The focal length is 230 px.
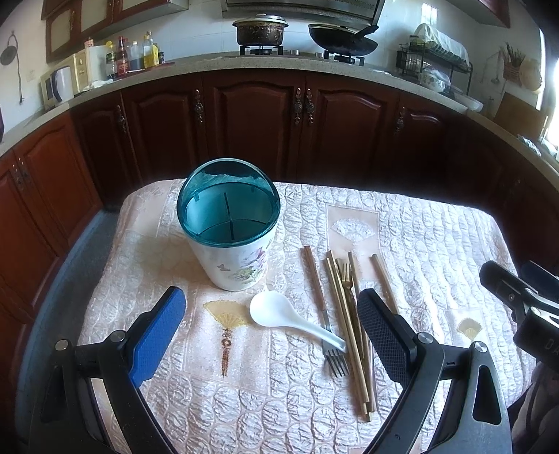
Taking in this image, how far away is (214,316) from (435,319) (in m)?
0.330

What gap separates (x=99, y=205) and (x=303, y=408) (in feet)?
4.903

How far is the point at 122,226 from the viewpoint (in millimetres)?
359

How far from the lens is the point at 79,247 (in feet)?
2.999

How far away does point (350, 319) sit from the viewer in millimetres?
273

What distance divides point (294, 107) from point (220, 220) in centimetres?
69.1

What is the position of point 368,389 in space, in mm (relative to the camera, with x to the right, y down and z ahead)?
(109, 193, 201)

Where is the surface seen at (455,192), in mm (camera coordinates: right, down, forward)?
(902, -183, 881)

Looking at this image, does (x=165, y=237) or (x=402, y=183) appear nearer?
(x=165, y=237)

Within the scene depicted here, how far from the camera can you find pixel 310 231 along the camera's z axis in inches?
14.80

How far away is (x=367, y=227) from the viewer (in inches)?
15.04

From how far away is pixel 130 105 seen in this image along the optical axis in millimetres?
729

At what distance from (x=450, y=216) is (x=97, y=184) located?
1593 millimetres

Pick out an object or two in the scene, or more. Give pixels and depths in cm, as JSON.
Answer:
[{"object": "white floral utensil holder", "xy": [234, 245], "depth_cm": 22.0}, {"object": "white spoon", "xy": [289, 317], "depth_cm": 27.7}]

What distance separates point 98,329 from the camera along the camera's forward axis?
8.56 inches

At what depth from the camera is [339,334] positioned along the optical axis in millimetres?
261

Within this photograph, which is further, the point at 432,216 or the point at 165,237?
the point at 432,216

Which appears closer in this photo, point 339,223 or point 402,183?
point 339,223
